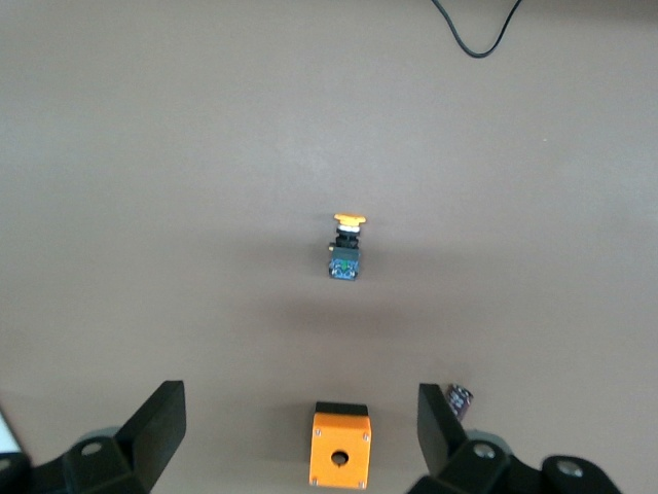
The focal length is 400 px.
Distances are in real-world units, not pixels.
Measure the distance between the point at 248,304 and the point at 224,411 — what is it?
158 millimetres

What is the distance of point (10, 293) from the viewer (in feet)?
1.75

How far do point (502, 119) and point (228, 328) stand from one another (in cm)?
44.2

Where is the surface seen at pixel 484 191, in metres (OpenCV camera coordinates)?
(0.194, -0.072, 0.504)

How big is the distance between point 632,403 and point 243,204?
0.59m

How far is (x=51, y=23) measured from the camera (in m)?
0.48

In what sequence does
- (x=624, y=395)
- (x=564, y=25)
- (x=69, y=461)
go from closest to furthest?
(x=69, y=461)
(x=564, y=25)
(x=624, y=395)

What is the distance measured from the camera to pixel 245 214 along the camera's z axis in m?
0.51

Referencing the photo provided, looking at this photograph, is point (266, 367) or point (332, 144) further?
point (266, 367)

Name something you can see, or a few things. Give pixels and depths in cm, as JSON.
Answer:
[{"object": "orange cube", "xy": [340, 445], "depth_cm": 48.3}]

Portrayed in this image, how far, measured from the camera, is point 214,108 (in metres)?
0.49

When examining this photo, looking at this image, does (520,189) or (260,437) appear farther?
(260,437)

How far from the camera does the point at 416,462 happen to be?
55.5cm

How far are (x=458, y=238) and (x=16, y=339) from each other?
24.06 inches

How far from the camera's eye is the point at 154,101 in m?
0.49

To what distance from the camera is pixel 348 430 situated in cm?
48.1

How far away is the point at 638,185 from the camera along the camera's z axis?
1.637 ft

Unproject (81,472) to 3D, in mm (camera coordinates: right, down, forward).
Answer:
(-62, 55, 97)
